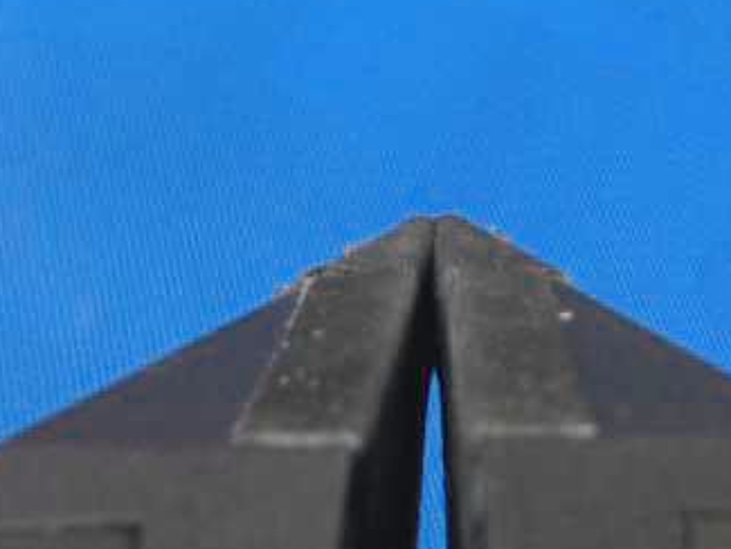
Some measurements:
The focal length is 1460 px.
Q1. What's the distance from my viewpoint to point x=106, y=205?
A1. 10.7 in

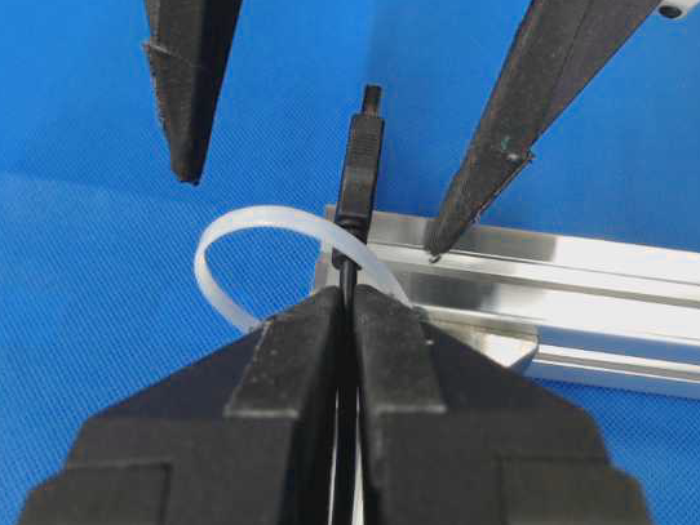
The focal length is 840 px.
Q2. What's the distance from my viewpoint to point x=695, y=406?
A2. 8.5 in

